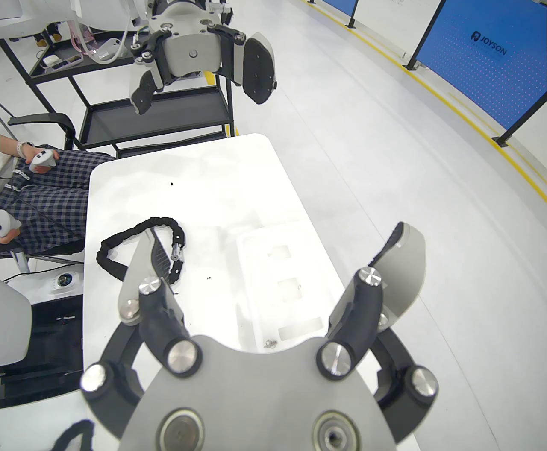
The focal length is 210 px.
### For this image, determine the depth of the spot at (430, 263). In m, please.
1.173m

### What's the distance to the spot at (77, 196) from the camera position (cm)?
64.1cm

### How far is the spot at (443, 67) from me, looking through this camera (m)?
2.131m

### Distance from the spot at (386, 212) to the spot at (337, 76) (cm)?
169.8cm

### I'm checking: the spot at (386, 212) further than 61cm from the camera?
yes

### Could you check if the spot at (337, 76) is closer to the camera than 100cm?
no

